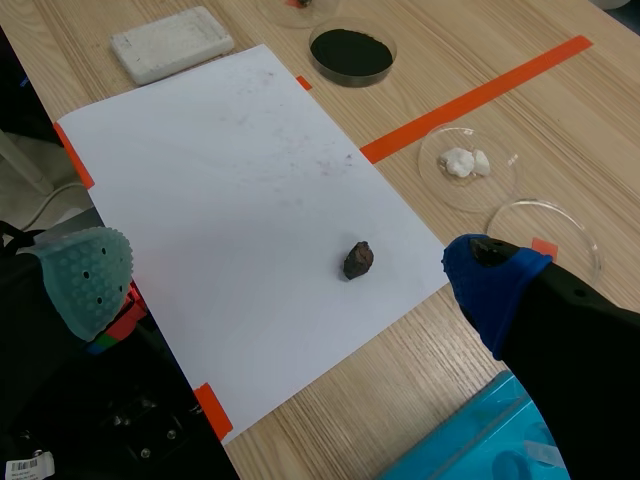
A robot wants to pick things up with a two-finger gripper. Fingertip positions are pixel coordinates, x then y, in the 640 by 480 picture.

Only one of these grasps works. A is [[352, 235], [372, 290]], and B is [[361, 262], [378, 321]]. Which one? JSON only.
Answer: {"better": "A", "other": "finger_hits_object"}

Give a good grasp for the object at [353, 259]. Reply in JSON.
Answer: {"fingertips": [[332, 255], [383, 274]]}

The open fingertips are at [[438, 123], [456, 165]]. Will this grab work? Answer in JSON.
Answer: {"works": false, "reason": "finger_hits_object"}

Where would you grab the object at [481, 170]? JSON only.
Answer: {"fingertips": [[452, 144], [474, 189]]}

